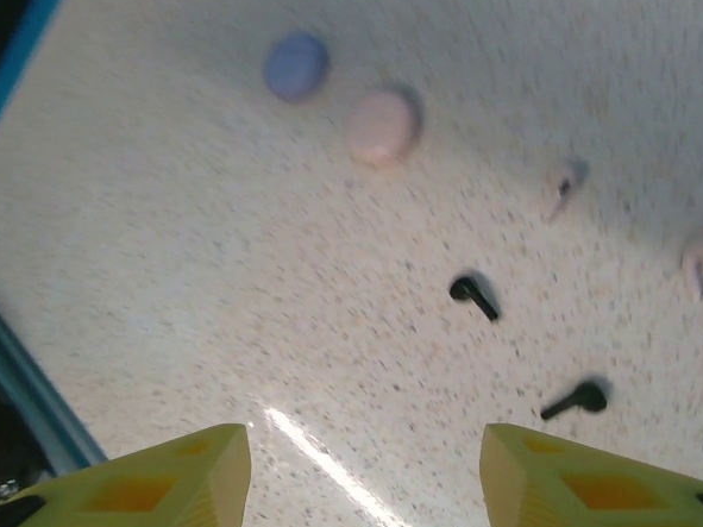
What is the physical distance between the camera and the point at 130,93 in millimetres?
443

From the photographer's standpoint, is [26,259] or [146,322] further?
[26,259]

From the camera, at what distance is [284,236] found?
0.34m

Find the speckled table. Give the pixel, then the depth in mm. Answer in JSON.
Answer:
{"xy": [214, 282], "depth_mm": 354}

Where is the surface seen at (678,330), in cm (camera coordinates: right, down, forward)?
(16.1, 3.3, 22.4)

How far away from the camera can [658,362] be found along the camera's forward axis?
8.84 inches

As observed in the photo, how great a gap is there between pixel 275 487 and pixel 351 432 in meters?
0.07

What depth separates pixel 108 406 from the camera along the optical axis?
377 millimetres

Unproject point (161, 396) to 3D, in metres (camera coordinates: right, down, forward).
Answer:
(-0.146, 0.102, 0.355)

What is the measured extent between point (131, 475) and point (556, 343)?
0.744 ft

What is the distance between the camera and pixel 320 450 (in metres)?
0.29

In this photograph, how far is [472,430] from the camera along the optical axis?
25.5cm

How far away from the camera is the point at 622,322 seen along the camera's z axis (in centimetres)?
23.5

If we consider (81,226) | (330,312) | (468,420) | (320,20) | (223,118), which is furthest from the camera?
(81,226)

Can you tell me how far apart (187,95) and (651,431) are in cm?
41.3

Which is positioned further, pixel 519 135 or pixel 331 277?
pixel 331 277

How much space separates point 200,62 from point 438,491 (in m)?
0.39

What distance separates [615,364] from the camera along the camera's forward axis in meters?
0.23
